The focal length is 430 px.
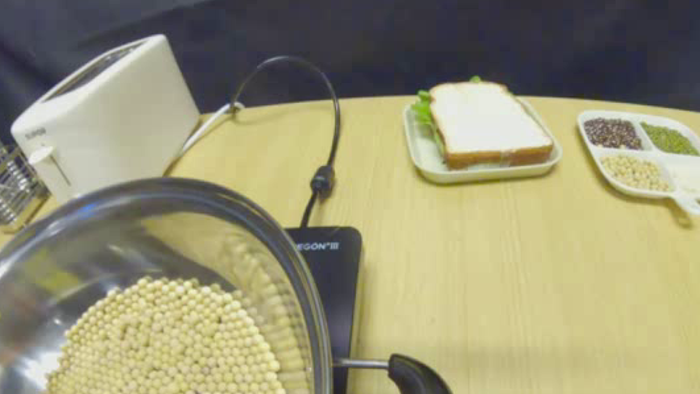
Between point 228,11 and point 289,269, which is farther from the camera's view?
point 228,11

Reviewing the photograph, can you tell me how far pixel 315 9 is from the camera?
22.03 inches

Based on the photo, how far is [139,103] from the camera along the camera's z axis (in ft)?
1.356

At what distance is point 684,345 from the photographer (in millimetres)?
214

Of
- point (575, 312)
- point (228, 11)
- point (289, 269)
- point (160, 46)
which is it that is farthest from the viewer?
point (228, 11)

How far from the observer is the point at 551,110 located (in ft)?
1.552

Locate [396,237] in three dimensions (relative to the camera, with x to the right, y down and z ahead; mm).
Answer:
(38, 38, 347)

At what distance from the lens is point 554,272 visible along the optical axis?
29.2 cm

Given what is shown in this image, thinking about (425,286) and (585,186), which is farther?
(585,186)

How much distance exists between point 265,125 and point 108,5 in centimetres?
37.6

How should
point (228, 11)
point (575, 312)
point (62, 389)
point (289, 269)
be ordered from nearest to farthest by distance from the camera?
point (289, 269) → point (62, 389) → point (575, 312) → point (228, 11)

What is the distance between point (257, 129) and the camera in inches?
20.75

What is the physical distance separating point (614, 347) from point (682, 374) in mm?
58

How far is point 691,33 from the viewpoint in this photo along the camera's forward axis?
46.7 cm

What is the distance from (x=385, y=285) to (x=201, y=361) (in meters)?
0.153

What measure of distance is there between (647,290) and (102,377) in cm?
39.1

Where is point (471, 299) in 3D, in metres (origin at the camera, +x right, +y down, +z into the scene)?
(0.087, 0.082, 0.286)

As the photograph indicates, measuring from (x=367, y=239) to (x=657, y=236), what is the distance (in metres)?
0.257

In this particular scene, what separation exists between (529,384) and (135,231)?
10.78 inches

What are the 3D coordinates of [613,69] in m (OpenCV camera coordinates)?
(0.404, -0.251, 0.555)

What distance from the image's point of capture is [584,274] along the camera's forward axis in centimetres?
28.4

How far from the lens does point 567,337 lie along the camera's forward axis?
245 millimetres

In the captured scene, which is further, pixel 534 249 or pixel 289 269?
pixel 534 249
